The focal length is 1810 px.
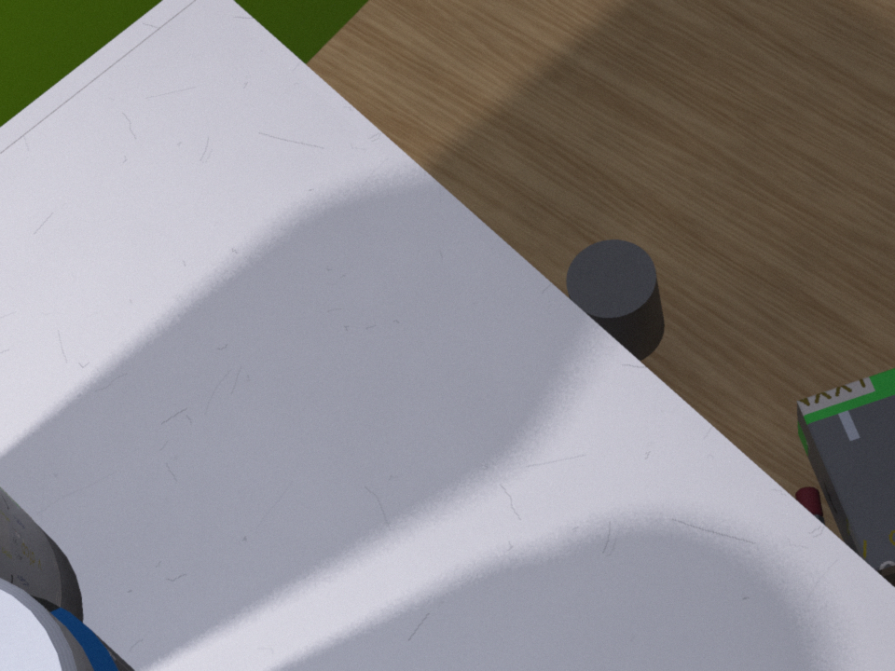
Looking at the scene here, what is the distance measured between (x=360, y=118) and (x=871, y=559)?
10.00 inches

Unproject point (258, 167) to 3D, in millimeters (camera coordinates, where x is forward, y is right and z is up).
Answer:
(504, -53, 47)

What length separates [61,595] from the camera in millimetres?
435

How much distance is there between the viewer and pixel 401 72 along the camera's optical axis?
0.808 m

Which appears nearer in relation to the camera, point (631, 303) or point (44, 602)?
point (44, 602)

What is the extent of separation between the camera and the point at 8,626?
31.3 centimetres

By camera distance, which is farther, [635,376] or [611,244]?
[611,244]

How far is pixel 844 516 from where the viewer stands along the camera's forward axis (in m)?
0.646

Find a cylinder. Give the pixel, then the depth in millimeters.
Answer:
(619, 294), 688 millimeters

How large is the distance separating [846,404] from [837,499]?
0.118 ft

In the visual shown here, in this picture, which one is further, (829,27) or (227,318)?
(829,27)

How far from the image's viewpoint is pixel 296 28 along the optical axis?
54.18 inches

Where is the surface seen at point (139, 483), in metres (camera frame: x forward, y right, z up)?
(0.464, -0.079, -0.038)

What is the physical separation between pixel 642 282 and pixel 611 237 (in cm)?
6.3

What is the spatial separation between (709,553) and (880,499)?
23.3 cm

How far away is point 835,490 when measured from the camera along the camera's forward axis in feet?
2.117

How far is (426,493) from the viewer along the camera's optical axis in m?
0.447

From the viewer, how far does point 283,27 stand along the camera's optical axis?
136.4 centimetres
